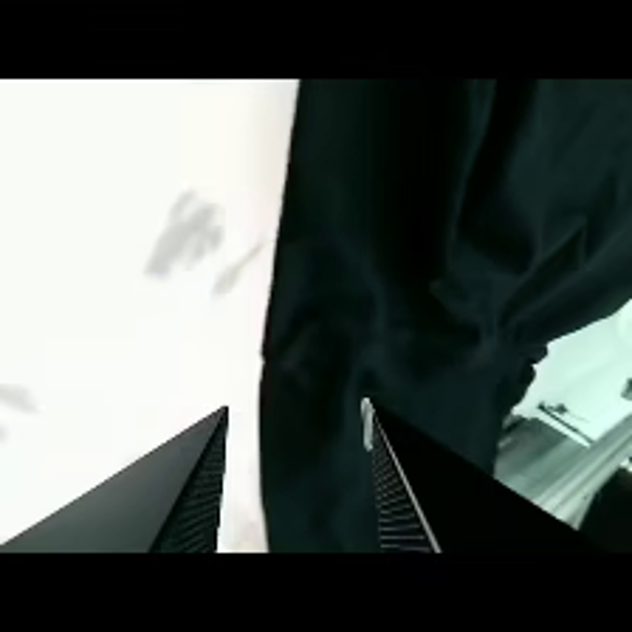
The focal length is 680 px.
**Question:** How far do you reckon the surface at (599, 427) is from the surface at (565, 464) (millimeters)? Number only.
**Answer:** 70

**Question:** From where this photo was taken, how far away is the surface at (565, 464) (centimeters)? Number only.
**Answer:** 64.6

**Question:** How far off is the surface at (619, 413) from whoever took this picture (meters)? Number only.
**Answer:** 0.721

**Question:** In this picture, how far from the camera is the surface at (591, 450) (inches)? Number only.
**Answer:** 27.5

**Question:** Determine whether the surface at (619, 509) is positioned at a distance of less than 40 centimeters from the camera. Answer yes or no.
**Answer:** no

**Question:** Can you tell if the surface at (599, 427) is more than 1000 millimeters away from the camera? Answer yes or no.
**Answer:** no

